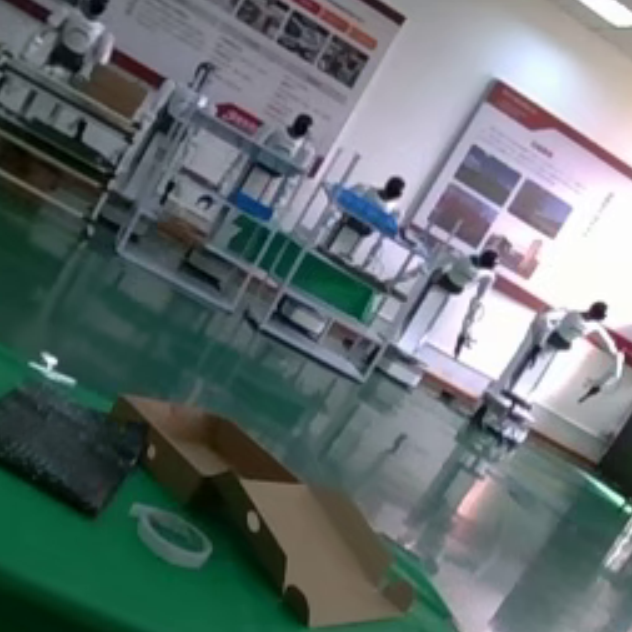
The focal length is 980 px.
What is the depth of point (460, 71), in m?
7.94
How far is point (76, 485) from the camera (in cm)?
104.1
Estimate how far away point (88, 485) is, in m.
1.06
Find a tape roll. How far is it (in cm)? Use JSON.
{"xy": [168, 535], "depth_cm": 106.9}
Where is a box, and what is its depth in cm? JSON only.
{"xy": [313, 540], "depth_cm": 120.9}
